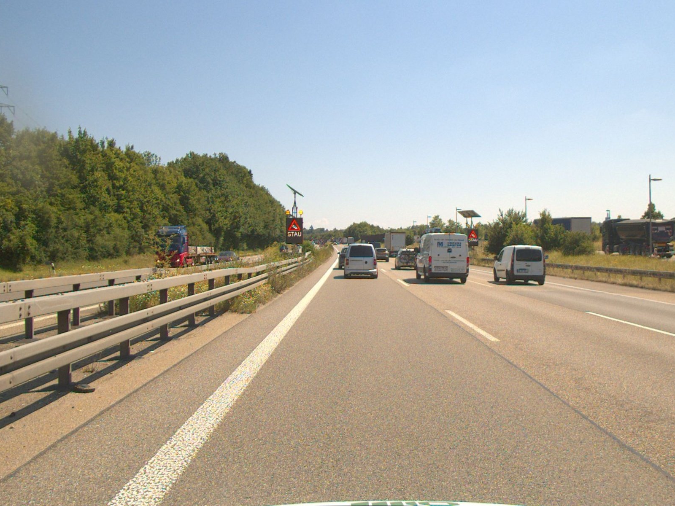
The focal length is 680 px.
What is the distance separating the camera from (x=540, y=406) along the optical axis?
6.69 metres

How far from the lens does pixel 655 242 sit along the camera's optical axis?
58.3m

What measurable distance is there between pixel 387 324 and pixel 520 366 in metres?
5.23

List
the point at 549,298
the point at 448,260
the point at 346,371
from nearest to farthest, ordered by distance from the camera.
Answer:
the point at 346,371 → the point at 549,298 → the point at 448,260

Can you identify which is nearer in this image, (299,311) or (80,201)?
(299,311)

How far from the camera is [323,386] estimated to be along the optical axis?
7599mm

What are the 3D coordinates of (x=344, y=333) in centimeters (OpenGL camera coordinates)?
(13, -140, -1244)

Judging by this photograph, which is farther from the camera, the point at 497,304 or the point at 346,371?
the point at 497,304

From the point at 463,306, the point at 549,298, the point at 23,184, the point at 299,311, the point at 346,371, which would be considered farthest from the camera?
the point at 23,184

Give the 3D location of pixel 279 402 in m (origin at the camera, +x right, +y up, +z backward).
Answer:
(-0.58, -1.43, -6.88)

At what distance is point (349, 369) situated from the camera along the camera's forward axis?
867 cm

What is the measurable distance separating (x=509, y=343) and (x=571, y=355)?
1314 mm

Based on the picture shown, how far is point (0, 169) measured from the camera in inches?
2356

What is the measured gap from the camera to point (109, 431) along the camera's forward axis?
5.80 metres

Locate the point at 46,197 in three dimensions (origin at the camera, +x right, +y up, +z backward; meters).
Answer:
(-27.00, 4.90, -64.61)

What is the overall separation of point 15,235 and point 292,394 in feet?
175

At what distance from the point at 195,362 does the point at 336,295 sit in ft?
43.8

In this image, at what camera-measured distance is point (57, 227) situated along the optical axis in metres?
62.7

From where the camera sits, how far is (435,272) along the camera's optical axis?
30.8 meters

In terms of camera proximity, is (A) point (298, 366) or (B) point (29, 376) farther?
(A) point (298, 366)

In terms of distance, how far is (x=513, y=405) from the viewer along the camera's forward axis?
264 inches

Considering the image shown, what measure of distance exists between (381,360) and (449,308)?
864 centimetres

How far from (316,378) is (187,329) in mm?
5625
